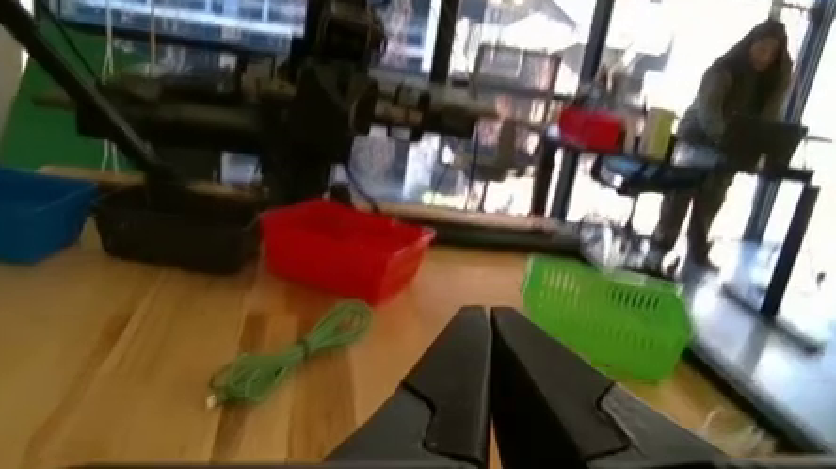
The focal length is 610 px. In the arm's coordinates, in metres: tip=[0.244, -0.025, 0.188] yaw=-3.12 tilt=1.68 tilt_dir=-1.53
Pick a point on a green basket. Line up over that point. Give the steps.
Green basket: pixel (644, 326)
Going straight down, the gripper lands: below the image
Gap right in the image ≈ 0.188 m
Gap up in the image ≈ 0.381 m
Image right, in the arm's axes = (cos(yaw), sin(yaw)) = (cos(-3.12), sin(-3.12)) = (-1.000, -0.022)
Image up, in the arm's axes = (-sin(yaw), cos(yaw)) = (0.022, -1.000)
Move = gap right × image right + gap up × image up = 0.188 × (-1.000, -0.022) + 0.381 × (0.022, -1.000) = (-0.180, -0.385) m
Target = tip + move = (0.244, -0.025) + (-0.180, -0.385) = (0.064, -0.410) m
Distance to move = √((-0.180)² + (-0.385)²) = 0.425 m
Lined up before the move (within 0.02 m)? 0.425 ≥ 0.02, so no
